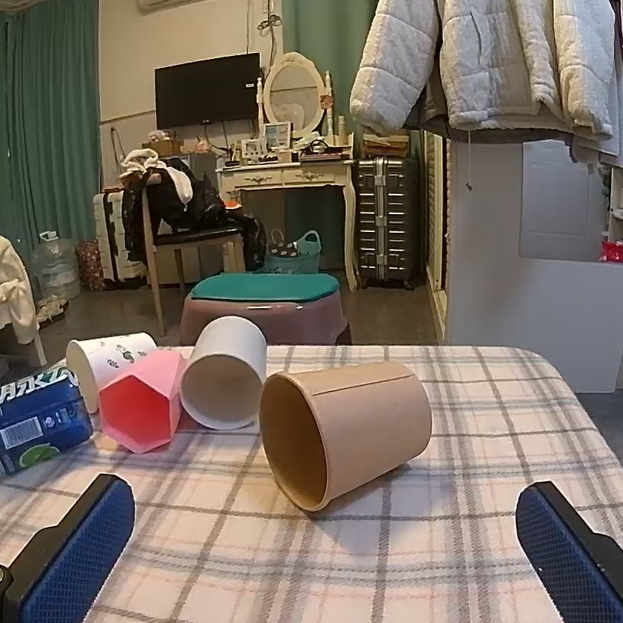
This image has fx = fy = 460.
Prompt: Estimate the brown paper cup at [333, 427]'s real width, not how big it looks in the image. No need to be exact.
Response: That'd be about 75 mm.

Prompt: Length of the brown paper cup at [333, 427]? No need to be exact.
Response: Approximately 117 mm.

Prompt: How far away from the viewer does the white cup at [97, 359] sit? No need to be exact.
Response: Around 382 mm.

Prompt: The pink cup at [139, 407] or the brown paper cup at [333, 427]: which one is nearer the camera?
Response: The nearer one is the brown paper cup.

